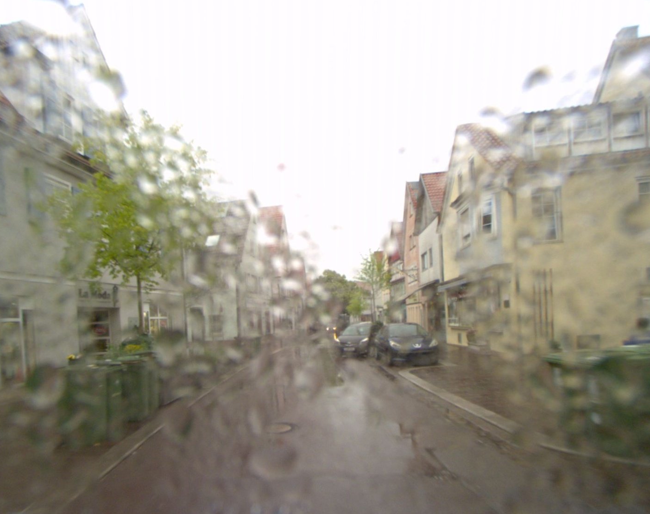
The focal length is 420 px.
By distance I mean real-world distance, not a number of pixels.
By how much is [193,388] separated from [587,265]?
13703 mm

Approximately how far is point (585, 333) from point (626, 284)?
6.66ft

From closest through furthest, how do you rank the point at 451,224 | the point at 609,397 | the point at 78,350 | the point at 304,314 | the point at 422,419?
the point at 609,397 → the point at 422,419 → the point at 78,350 → the point at 451,224 → the point at 304,314

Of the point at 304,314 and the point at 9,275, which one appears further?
the point at 304,314

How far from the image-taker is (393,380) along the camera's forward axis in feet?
39.5

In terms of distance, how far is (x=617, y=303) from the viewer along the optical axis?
50.8 feet

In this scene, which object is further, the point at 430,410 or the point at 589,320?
the point at 589,320

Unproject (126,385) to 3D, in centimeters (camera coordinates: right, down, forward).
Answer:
(-325, 204, 625)

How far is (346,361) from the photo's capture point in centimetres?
1799

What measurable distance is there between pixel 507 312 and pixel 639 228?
4.70 meters

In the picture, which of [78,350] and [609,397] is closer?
[609,397]

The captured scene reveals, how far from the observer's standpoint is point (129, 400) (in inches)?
243

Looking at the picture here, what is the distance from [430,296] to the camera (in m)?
33.0

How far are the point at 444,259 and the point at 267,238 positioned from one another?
2363cm

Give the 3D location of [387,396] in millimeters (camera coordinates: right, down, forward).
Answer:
(1403, 3230, 9650)

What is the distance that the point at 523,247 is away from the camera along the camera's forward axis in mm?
15869

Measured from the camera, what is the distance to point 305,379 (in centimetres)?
1250

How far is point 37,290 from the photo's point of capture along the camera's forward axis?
32.1ft

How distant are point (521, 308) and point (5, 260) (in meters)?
15.6

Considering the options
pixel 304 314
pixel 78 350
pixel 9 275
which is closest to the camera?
pixel 9 275

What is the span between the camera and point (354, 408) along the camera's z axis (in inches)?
326

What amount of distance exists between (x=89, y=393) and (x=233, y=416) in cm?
300

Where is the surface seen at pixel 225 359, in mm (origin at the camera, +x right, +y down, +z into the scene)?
(-3571, 3595, 14215)
